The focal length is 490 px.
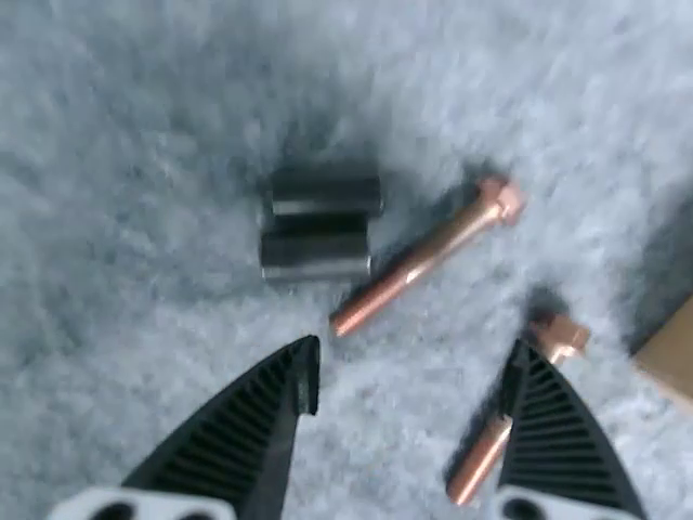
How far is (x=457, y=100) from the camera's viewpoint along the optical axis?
16.4 cm

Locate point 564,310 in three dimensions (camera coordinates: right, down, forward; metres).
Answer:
(0.070, 0.017, 0.168)

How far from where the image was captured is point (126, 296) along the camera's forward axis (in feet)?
0.542

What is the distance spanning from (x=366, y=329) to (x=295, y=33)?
4.02 inches

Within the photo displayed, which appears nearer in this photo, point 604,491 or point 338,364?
point 604,491

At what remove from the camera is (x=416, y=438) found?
0.169 metres

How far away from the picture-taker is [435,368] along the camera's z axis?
168 mm

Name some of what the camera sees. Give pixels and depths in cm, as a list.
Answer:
- bolt [425,257]: 16.0 cm
- sleeves [316,255]: 15.3 cm

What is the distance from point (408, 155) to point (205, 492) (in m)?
0.121

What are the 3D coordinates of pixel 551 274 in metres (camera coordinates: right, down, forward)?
(0.066, 0.005, 0.167)

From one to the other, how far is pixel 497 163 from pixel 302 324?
0.282ft

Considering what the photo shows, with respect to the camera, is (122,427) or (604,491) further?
(122,427)

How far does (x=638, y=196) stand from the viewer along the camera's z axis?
166 mm

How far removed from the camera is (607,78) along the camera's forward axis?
0.540 ft

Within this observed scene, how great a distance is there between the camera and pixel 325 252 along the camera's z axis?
15.3 cm

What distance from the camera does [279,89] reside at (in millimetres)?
163

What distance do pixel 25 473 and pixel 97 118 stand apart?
12.4cm

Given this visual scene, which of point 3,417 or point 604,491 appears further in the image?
point 3,417
